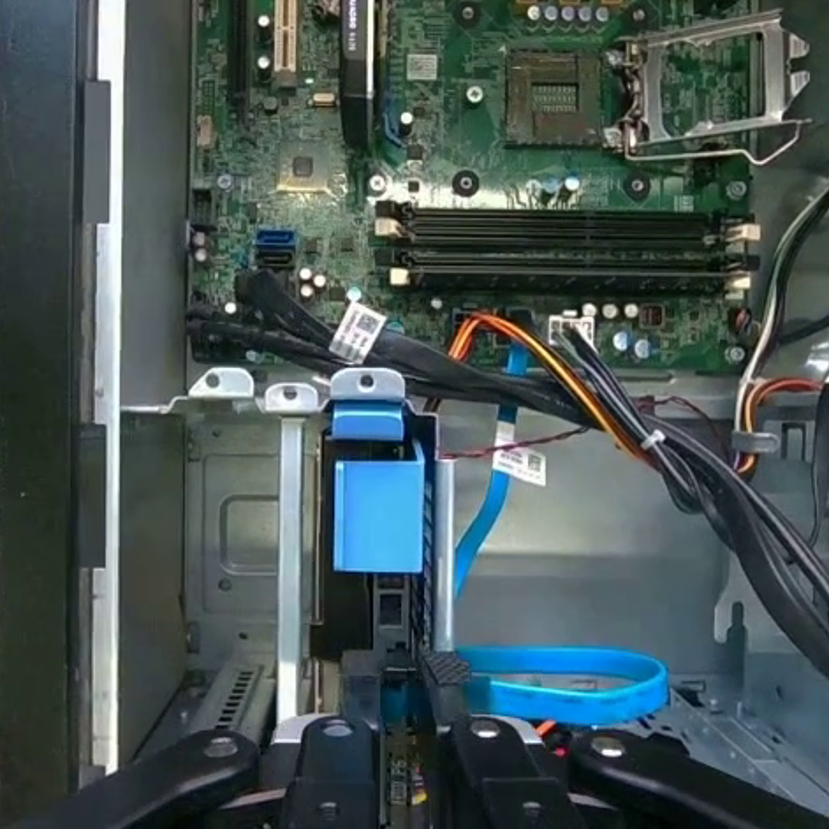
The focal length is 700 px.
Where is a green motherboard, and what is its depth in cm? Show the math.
Location: (497, 106)
Opposite edges: (193, 172), (748, 179)
Size in the image = √((748 − 193)² + (179 − 172)²) = 555 px
True size ≈ 24.2 cm
Distance from the camera = focal length × true size / size in the image = 700 × 24.2 / 555 = 30.5 cm
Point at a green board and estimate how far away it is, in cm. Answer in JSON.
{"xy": [442, 55], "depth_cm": 30.5}
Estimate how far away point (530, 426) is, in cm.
27.0
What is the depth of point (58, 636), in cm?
14.9
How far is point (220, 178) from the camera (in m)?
0.30
